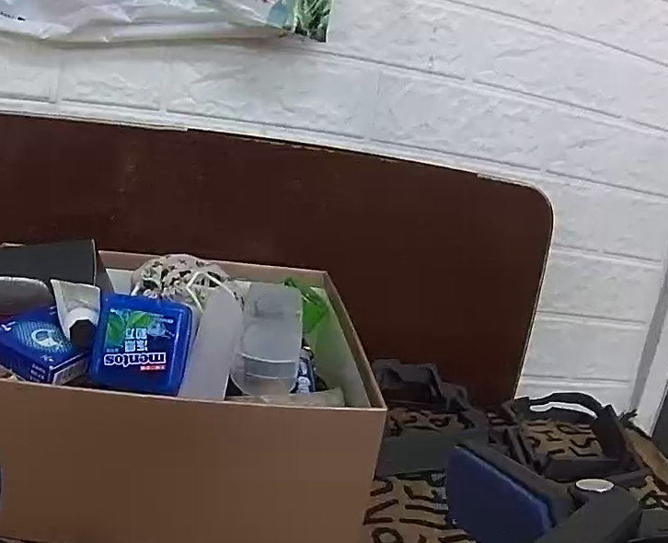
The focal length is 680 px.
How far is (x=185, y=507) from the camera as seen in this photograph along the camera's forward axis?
1.251 feet

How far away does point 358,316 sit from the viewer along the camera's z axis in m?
0.651

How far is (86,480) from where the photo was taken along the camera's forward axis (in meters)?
0.366

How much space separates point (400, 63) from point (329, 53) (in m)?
0.070

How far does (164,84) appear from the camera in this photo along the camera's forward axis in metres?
0.606

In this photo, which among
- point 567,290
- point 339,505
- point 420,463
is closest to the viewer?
point 339,505

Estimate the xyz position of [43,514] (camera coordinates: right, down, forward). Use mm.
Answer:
(-172, 149, 371)

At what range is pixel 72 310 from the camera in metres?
0.402

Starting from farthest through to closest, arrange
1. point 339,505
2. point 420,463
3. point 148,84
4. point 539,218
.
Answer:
1. point 539,218
2. point 148,84
3. point 420,463
4. point 339,505

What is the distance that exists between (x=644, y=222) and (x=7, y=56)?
2.291 ft

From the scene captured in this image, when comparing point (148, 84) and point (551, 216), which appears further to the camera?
point (551, 216)

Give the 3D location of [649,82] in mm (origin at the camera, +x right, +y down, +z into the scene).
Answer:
(362, -210, 702)

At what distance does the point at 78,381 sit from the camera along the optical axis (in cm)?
39.0

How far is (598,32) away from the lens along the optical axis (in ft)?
2.219

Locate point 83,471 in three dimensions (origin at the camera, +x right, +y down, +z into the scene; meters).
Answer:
(-0.141, 0.116, 0.364)

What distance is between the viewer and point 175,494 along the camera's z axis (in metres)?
0.377

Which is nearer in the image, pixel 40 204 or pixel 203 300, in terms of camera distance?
pixel 203 300

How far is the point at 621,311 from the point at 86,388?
0.615m

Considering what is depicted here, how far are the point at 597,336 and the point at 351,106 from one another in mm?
390

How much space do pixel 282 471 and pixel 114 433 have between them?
0.098 m

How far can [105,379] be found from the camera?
377mm

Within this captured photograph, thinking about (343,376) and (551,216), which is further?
(551,216)

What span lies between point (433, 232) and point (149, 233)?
263mm
